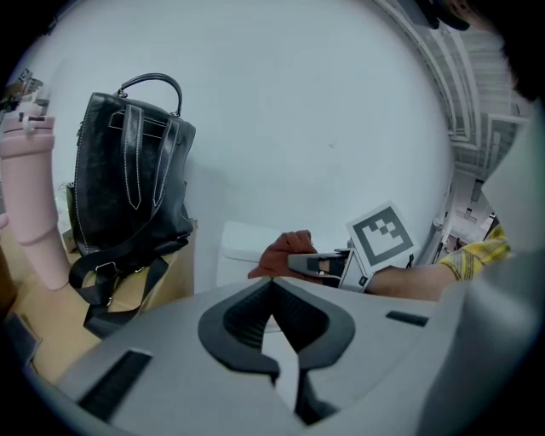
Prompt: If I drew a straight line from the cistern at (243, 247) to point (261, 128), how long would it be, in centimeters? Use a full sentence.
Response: The vector from the cistern at (243, 247) to point (261, 128) has a length of 35.5 cm.

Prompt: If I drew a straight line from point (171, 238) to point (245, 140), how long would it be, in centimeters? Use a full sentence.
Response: The vector from point (171, 238) to point (245, 140) has a length of 34.1 cm.

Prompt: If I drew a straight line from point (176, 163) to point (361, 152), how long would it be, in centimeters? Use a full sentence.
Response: The vector from point (176, 163) to point (361, 152) has a length of 65.4 cm.

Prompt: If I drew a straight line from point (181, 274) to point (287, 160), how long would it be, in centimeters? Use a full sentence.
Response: The vector from point (181, 274) to point (287, 160) has a length of 47.9 cm.

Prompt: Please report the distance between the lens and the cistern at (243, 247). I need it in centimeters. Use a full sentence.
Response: The cistern at (243, 247) has a depth from the camera of 24.3 cm.

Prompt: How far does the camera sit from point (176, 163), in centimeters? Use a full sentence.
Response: Relative to the camera, point (176, 163) sits at a depth of 22.0 cm.

